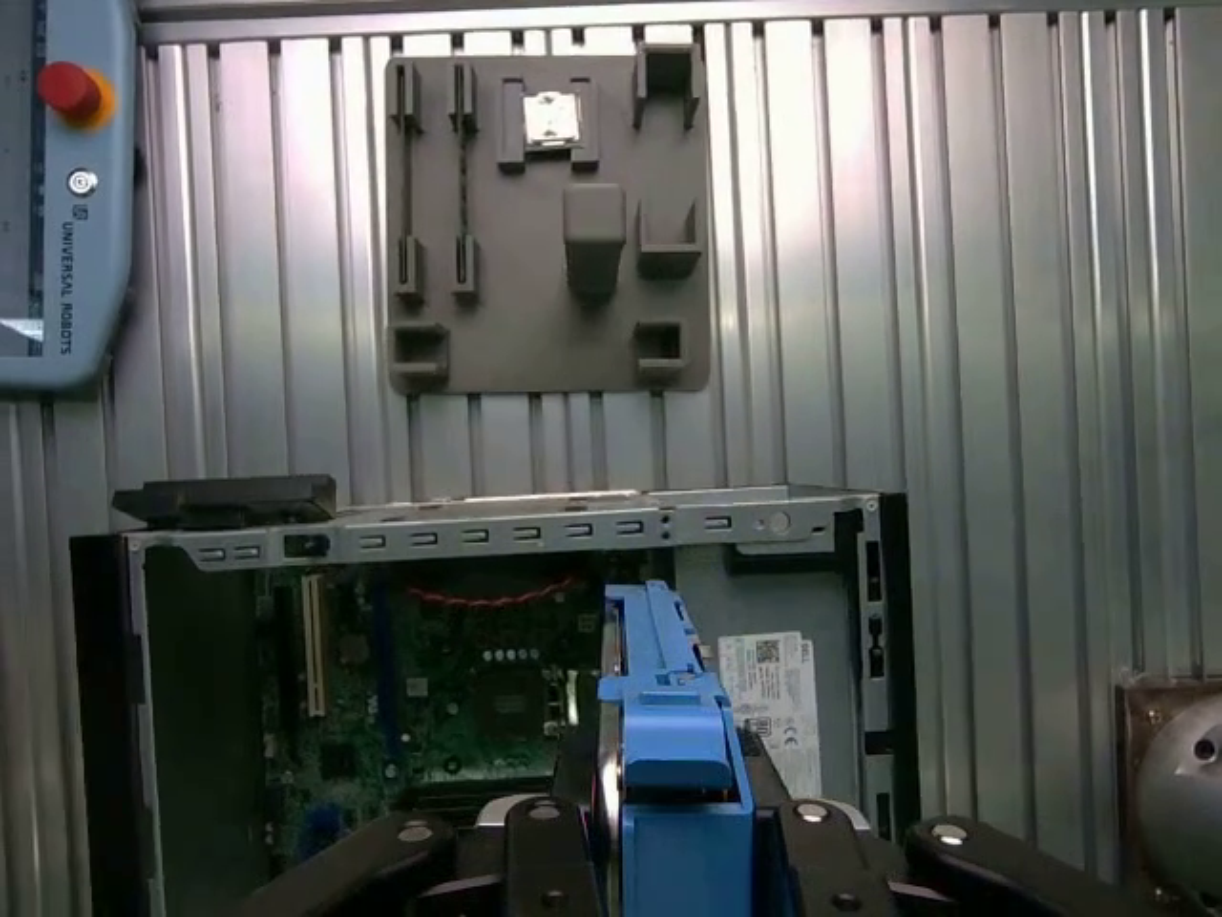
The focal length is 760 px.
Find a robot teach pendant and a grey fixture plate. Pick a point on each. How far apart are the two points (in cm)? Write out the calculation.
Robot teach pendant: pixel (67, 232), depth: about 45.2 cm
Grey fixture plate: pixel (516, 289), depth: about 48.7 cm
Gap in the image plane: about 26.9 cm
Depth gap = 48.7 - 45.2 = 3.5 cm
Distance = sqrt(gap in the image plane^2 + depth gap^2) = sqrt(26.9^2 + 3.5^2) = 27.1 cm
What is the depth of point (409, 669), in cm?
47.6
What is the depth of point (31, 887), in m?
0.49
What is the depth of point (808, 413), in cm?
50.0
